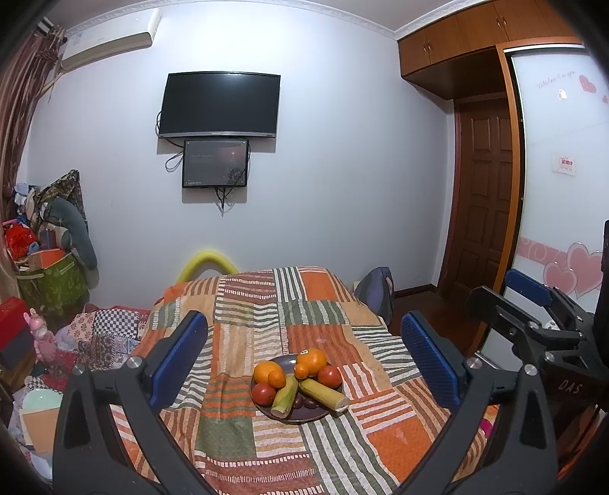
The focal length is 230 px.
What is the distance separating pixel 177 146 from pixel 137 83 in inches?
23.45

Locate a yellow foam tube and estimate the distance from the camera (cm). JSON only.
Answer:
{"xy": [205, 263], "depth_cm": 139.2}

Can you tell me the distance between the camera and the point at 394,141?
5.356 ft

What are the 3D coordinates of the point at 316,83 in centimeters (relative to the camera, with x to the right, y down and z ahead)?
(7.7, -110.6, 132.7)

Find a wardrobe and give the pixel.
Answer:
(563, 182)

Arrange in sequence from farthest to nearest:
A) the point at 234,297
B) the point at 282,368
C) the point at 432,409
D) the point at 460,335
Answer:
the point at 460,335 > the point at 234,297 > the point at 282,368 > the point at 432,409

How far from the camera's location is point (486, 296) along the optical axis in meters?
0.11

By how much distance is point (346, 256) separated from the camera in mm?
1749

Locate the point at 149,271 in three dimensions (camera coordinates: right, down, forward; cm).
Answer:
(-103.1, 17.1, 128.9)

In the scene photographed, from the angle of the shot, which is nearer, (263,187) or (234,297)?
(234,297)

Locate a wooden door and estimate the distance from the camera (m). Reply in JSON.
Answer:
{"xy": [483, 197], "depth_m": 1.565}

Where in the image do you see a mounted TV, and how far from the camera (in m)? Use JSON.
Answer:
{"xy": [220, 105], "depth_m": 1.124}

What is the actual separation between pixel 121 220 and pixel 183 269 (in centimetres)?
54.2

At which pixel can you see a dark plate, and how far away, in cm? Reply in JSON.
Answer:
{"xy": [304, 418], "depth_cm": 34.2}

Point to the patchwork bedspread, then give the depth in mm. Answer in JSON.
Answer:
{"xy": [243, 315], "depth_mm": 654}

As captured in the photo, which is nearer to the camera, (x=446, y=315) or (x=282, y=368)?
(x=282, y=368)

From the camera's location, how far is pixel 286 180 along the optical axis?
1.46 m

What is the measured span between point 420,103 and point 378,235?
127.3 cm

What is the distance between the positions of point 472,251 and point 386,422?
6.481 feet

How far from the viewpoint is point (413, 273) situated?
2073mm

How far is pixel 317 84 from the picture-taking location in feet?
4.36

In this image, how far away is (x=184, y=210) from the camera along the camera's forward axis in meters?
1.29

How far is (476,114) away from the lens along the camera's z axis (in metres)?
1.44
